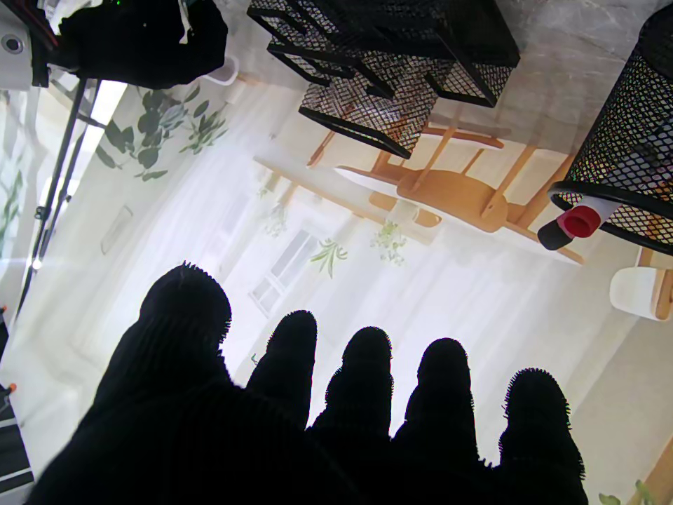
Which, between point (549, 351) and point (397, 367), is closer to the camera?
point (549, 351)

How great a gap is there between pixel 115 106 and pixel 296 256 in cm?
93.7

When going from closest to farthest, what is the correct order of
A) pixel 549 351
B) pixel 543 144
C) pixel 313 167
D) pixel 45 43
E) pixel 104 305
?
pixel 45 43
pixel 549 351
pixel 543 144
pixel 313 167
pixel 104 305

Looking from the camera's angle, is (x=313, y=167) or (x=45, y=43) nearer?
(x=45, y=43)

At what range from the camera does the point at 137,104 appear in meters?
1.143

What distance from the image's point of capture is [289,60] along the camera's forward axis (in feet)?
1.124

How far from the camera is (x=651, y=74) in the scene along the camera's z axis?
18.6 cm

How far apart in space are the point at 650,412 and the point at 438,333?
7.91 inches

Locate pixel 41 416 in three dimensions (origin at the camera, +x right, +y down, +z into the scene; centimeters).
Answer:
(-73.5, 40.9, 96.4)

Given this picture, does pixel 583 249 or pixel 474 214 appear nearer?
pixel 583 249

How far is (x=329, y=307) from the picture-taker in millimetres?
549

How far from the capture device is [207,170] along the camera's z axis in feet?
3.025

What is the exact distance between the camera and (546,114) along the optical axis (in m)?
0.356

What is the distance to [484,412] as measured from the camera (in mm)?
382

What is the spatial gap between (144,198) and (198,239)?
29.2 centimetres

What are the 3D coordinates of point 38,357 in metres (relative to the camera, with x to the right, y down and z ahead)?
(-0.823, 0.291, 1.074)

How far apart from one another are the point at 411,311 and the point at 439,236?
3.99 inches

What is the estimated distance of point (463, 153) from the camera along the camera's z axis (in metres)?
0.521

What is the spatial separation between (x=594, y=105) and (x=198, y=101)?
38.54 inches

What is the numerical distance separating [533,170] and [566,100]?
0.147 metres

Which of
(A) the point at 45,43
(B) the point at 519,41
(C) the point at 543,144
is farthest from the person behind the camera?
(C) the point at 543,144

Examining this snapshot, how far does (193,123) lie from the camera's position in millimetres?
1028

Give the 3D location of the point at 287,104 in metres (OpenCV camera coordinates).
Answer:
(-0.105, -0.319, 0.832)
